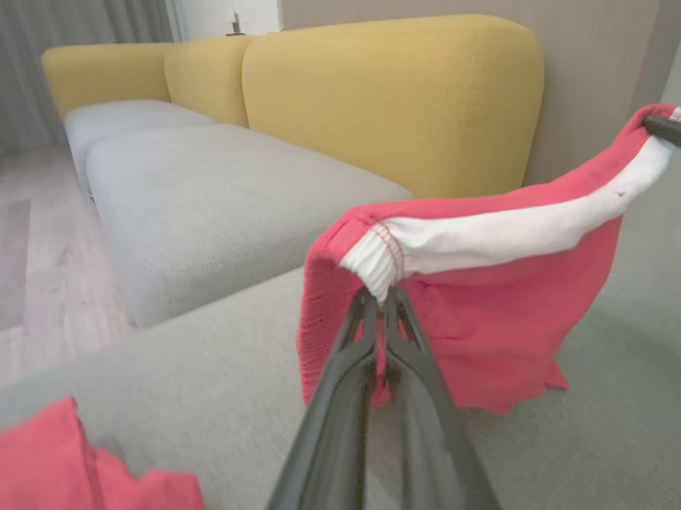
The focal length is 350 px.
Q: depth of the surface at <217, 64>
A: Roughly 1.550 metres from the viewpoint.
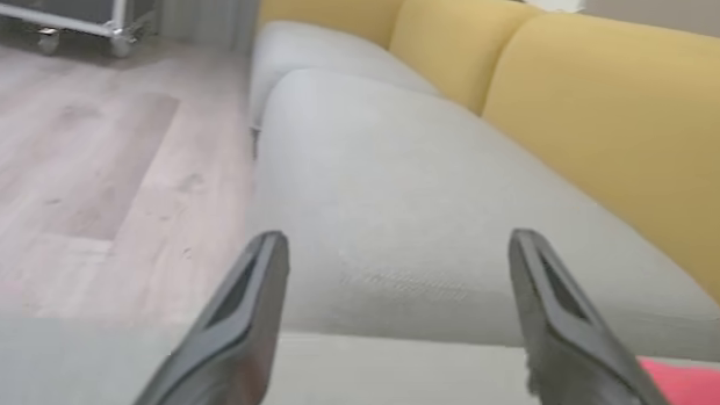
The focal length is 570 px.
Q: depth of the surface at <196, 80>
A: Roughly 2.493 metres from the viewpoint.
